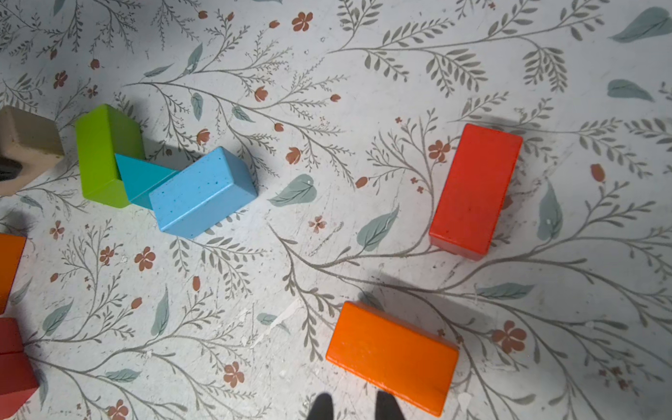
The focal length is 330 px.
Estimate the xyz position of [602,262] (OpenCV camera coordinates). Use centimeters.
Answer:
(13.9, 2.6, 15.9)

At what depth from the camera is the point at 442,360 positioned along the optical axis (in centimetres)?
14.4

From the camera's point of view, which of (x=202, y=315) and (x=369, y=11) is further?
(x=369, y=11)

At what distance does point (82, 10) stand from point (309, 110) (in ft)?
0.891

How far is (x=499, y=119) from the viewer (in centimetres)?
19.4

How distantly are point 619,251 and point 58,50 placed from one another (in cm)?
47.3

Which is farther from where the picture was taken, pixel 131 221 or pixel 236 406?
pixel 131 221

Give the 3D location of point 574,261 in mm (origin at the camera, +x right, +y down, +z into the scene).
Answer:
(127, 26, 163)

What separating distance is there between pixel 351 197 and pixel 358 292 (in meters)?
0.056

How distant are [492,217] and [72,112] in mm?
351

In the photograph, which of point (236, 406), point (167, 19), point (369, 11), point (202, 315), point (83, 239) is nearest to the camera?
point (236, 406)

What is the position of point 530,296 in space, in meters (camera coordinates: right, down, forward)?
(0.105, 0.044, 0.166)

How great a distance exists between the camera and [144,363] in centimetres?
22.4

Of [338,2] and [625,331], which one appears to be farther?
[338,2]

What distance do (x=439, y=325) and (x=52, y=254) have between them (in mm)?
298

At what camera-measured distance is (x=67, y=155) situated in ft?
0.968

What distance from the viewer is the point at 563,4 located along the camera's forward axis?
200 millimetres

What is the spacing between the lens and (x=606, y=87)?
18.0cm

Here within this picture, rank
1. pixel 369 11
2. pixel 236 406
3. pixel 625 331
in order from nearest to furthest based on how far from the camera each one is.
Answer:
pixel 625 331
pixel 236 406
pixel 369 11

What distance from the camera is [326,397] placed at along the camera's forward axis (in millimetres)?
89

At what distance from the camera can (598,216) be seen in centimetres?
16.5

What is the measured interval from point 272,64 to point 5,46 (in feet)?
1.018

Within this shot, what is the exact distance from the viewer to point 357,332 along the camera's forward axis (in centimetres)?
16.0
